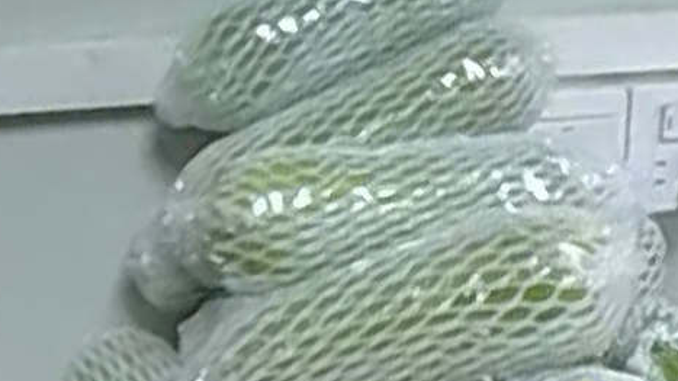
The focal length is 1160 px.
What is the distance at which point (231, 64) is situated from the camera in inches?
26.22

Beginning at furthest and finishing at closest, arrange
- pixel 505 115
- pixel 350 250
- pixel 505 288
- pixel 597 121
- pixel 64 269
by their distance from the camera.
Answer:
pixel 64 269 → pixel 597 121 → pixel 505 115 → pixel 350 250 → pixel 505 288

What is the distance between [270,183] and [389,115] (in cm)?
10.7

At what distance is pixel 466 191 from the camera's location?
579 millimetres

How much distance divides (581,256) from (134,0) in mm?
500

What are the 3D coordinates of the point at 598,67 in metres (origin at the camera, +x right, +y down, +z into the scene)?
(0.167, -0.079, 0.740)

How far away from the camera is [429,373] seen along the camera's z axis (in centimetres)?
52.2

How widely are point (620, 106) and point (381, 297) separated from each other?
0.966ft

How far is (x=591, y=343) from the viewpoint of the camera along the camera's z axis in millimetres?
517

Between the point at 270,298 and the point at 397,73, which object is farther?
the point at 397,73

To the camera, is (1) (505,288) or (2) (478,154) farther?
(2) (478,154)

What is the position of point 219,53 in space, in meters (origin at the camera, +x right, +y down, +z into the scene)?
(-0.068, -0.078, 0.665)

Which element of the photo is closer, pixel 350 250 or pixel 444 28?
pixel 350 250

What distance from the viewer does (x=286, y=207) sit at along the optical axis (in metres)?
0.565

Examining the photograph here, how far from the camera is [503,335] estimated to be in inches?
20.10

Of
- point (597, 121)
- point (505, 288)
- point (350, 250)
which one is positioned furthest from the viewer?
point (597, 121)

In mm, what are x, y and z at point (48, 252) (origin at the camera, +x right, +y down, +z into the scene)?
(-223, 48, 904)

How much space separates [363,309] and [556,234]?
3.67 inches

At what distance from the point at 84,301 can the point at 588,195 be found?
0.531m

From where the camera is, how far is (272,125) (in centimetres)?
65.6

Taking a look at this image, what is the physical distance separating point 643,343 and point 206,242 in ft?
0.756

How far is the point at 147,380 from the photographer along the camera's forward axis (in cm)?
66.1

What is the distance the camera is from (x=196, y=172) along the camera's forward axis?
66.5 centimetres
